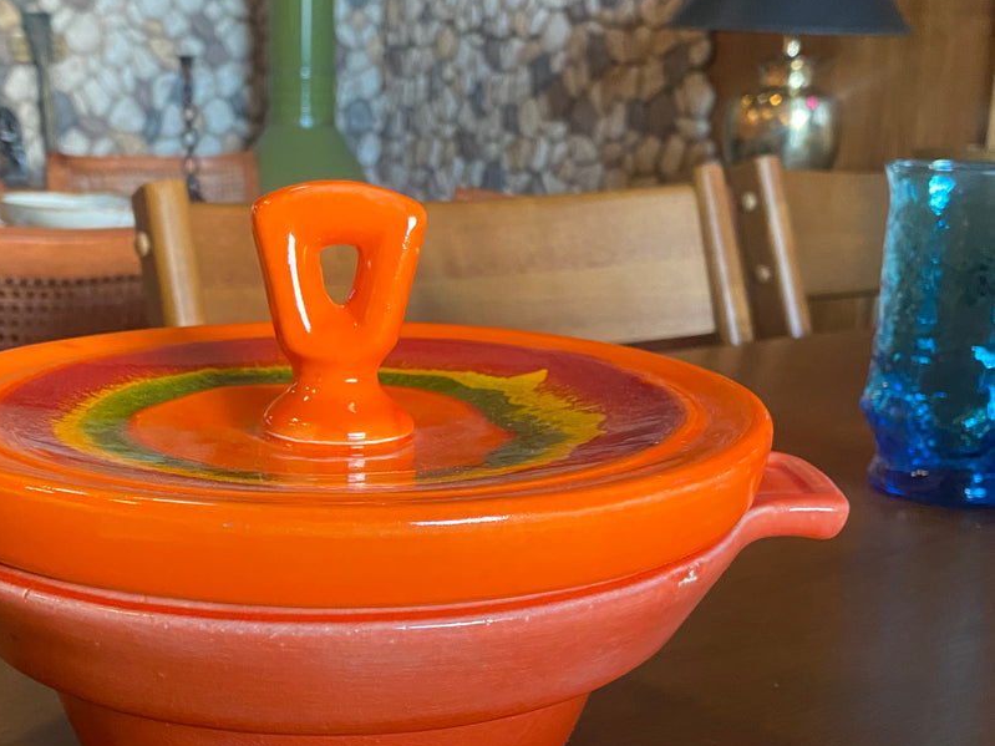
[request] I'd like the distance from the camera to the white bowl.
[reply] 248 cm
[request] Quick question, how long is the chair backrest @ [493, 264]?
[reply] 48 cm
[request] how far between the chair backrest @ [493, 264] and the white bowl @ [66, 209]
[reply] 100 cm
